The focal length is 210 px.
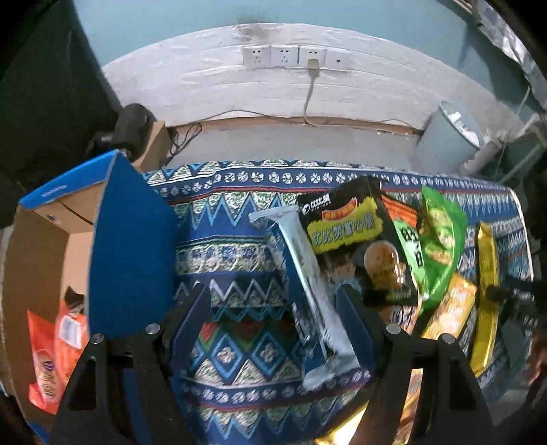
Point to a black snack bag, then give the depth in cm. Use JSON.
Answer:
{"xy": [359, 240], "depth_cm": 14.1}

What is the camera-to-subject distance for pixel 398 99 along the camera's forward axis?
1.927 feet

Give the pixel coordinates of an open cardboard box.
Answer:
(44, 246)

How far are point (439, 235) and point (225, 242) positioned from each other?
197mm

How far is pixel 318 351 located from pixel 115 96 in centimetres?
92.1

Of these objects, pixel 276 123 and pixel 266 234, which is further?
pixel 276 123

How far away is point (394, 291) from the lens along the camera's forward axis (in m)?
0.124

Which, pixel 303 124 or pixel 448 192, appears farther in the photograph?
pixel 303 124

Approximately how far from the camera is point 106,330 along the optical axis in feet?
0.253

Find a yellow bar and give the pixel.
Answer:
(485, 281)

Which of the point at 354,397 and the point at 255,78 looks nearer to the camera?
the point at 354,397

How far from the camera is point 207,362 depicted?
147 millimetres

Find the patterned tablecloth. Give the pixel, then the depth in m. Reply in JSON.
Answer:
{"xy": [236, 246], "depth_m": 0.183}

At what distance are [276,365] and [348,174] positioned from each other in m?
0.199

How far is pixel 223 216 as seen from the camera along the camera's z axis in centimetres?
19.0

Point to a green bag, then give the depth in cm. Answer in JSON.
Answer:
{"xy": [441, 240], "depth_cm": 14.5}

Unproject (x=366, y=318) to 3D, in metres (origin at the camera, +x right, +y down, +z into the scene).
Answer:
(0.040, 0.037, 0.077)

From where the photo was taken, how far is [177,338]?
0.067 m

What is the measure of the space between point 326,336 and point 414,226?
0.132m

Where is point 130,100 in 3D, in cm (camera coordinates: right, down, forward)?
(-53.2, -48.8, 54.0)

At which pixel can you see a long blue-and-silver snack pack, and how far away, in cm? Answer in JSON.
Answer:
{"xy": [308, 291], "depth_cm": 13.7}

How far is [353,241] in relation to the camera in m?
0.144

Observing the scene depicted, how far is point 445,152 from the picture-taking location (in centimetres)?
53.3
